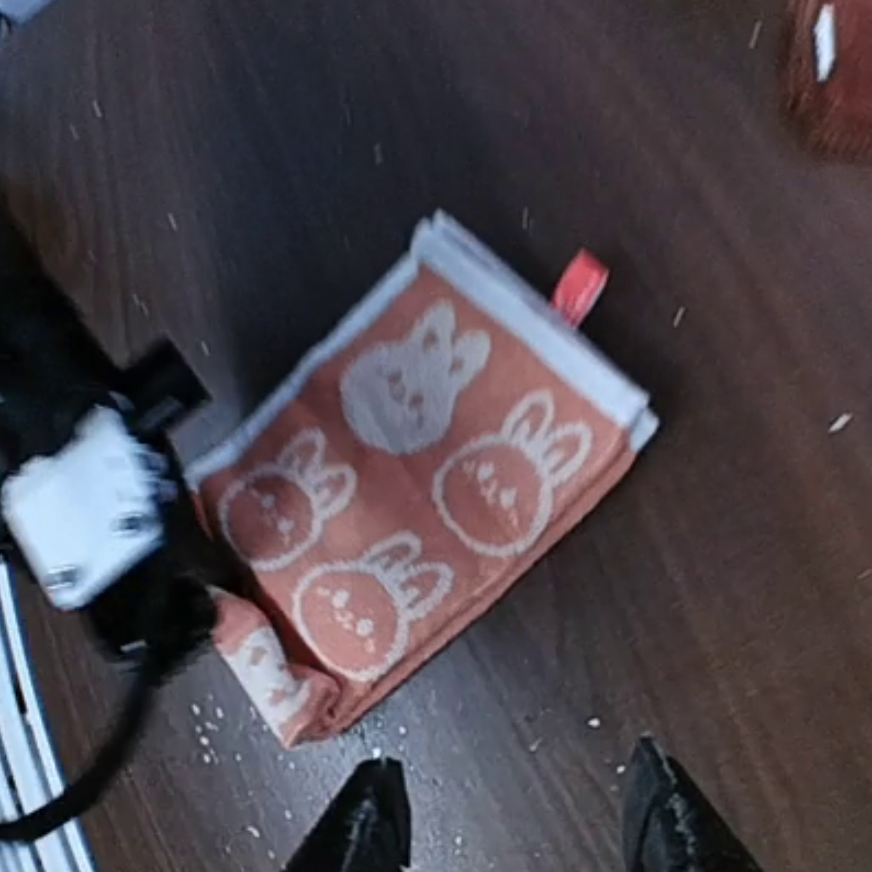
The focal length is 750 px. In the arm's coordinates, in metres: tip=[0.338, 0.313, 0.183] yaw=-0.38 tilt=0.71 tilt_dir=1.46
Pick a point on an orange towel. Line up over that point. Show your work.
Orange towel: at (453, 431)
Spot straight below the gripper: (626, 666)
Gap right in the picture: about -0.064 m
Gap up in the picture: about 0.094 m
Picture right, in the arm's axes = (cos(yaw), sin(yaw)) = (cos(-0.38), sin(-0.38)) = (0.929, -0.371)
Picture up, in the arm's axes = (-sin(yaw), cos(yaw)) = (0.371, 0.929)
Move = gap right * picture right + gap up * picture up = -0.064 * (0.929, -0.371) + 0.094 * (0.371, 0.929) = (-0.025, 0.111) m
Goal = tip + move = (0.338, 0.313) + (-0.025, 0.111) = (0.313, 0.424) m
Distance to move = sqrt((-0.025)^2 + 0.111^2) = 0.114 m
Lined up already (within 0.02 m)? 0.114 >= 0.02, so no
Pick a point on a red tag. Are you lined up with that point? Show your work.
Red tag: at (585, 280)
Spot straight below the gripper: (626, 666)
Gap right in the picture: about -0.009 m
Gap up in the picture: about 0.154 m
Picture right, in the arm's axes = (cos(yaw), sin(yaw)) = (cos(-0.38), sin(-0.38)) = (0.929, -0.371)
Picture up, in the arm's axes = (-sin(yaw), cos(yaw)) = (0.371, 0.929)
Move = gap right * picture right + gap up * picture up = -0.009 * (0.929, -0.371) + 0.154 * (0.371, 0.929) = (0.049, 0.146) m
Goal = tip + move = (0.338, 0.313) + (0.049, 0.146) = (0.387, 0.459) m
Distance to move = sqrt(0.049^2 + 0.146^2) = 0.154 m
Lined up (within 0.02 m)? 0.154 >= 0.02, so no
